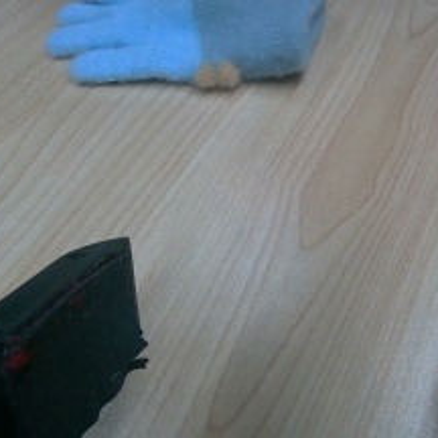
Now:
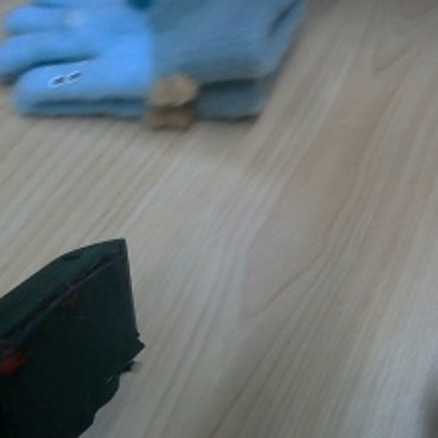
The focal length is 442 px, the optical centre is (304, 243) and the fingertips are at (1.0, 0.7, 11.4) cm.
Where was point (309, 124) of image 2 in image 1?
[351, 83]
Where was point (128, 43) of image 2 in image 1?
[175, 33]
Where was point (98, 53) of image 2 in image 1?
[146, 42]
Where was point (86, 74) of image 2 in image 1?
[134, 58]
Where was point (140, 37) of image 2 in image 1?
[187, 29]
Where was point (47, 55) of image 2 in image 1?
[97, 43]
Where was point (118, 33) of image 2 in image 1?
[166, 25]
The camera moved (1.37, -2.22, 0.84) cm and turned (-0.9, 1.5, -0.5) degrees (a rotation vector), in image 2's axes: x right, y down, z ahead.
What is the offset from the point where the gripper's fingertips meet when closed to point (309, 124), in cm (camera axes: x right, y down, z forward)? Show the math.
In image 1: (351, 83)
Lens distortion: small
Without the rotation = (351, 83) rotated by (0.9, -1.5, 0.5) degrees = (341, 76)
Shift in y = 76 - 124 = -48 px
Pixels from centre = 76 - 243 = -167 px
Depth = (focal length · move down - pixels from centre · move ahead) / shift = (442 · (-2.22) - (-167) · 0.84) / (-48) = (-981.24 - (-140.28)) / (-48) = -840.96 / (-48) = 17.5 cm
Right of the camera = (x - centre x) · depth / focal length = (309 - 304) · 17.5 / 442 = 0.2 cm
Down from the camera = (y - centre y) · depth / focal length = (124 - 243) · 17.5 / 442 = -4.7 cm
From the fingertips = (right, down, depth) - fingertips = (0.2, -4.7, 17.5) - (1.0, 0.7, 11.4) = (-0.8, -5.4, 6.1) cm
If I closed now, would that point be between the fingertips? no
